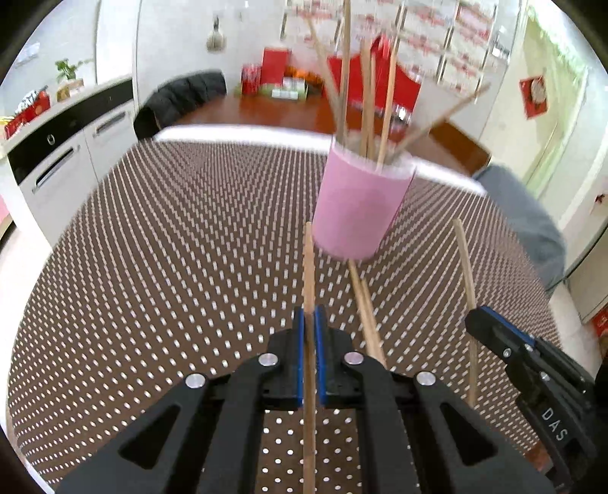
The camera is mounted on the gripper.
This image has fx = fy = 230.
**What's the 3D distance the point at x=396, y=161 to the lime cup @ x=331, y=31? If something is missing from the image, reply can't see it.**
can't see it

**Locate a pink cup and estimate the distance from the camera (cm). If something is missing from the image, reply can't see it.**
x=361, y=205, 19.0 centimeters

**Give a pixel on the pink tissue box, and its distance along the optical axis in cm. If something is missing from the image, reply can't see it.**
can't see it

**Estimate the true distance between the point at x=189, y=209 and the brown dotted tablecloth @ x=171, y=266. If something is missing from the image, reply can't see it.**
8.3 centimeters

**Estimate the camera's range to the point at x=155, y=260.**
19.5 centimeters

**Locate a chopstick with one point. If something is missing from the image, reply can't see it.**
x=309, y=266

